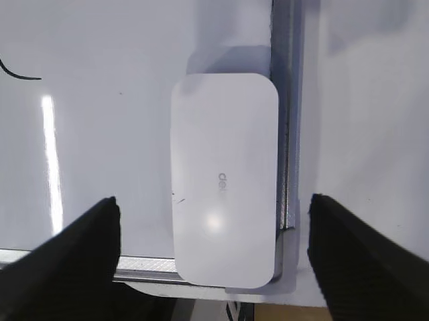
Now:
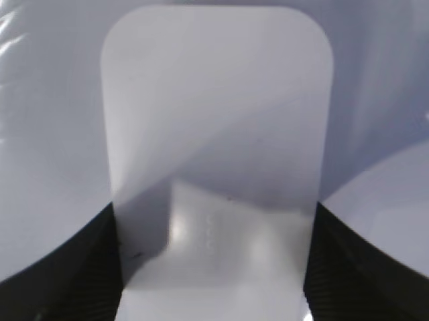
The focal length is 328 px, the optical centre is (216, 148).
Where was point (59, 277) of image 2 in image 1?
on the gripper
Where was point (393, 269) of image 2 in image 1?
on the gripper
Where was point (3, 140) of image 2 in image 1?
out of view
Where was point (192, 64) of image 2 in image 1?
out of view
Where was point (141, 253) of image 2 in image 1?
moved
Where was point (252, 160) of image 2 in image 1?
out of view
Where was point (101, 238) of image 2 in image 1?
on the gripper
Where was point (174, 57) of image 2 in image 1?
out of view
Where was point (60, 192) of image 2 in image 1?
out of view
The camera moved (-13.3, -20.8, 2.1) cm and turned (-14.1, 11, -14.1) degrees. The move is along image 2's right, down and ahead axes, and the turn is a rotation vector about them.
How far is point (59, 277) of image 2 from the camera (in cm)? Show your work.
Same point in image 1: it moves with the camera, so can't triangulate
Estimated depth ~ 7.2 cm
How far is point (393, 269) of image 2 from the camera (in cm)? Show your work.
Same point in image 1: it moves with the camera, so can't triangulate
Estimated depth ~ 7.3 cm
